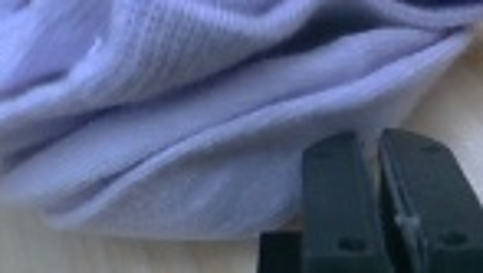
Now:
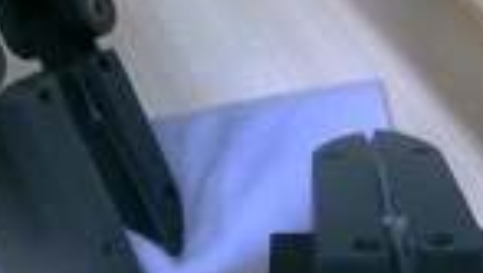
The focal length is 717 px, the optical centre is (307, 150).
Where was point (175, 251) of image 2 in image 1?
moved
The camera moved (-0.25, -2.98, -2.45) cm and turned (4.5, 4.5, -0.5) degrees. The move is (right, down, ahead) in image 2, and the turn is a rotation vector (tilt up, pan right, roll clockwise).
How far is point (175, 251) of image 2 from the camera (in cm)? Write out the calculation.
Same point in image 1: it moved, so can't triangulate
Depth ≈ 13.0 cm
